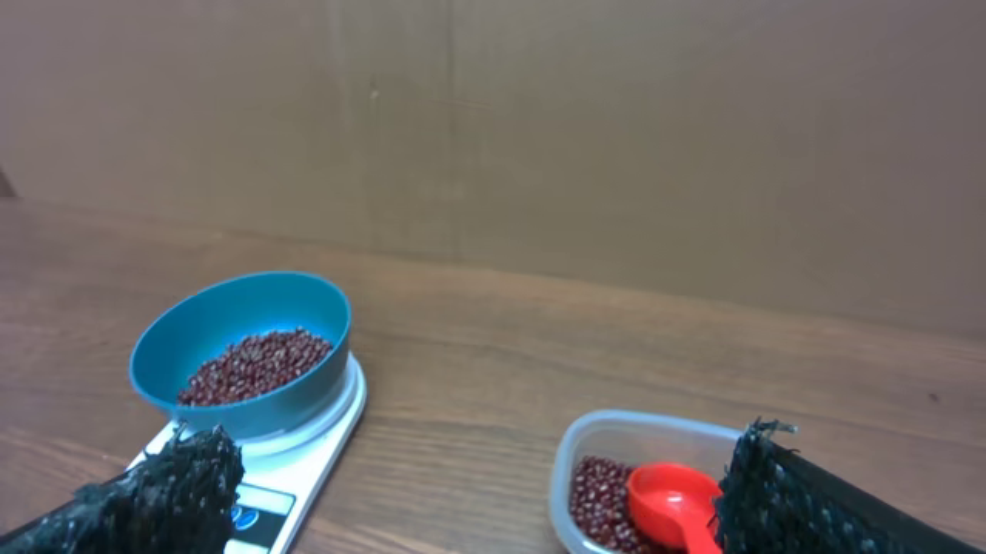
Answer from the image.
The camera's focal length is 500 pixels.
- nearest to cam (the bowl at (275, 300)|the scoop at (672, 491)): the scoop
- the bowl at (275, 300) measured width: 165mm
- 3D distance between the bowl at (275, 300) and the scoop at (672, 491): 386mm
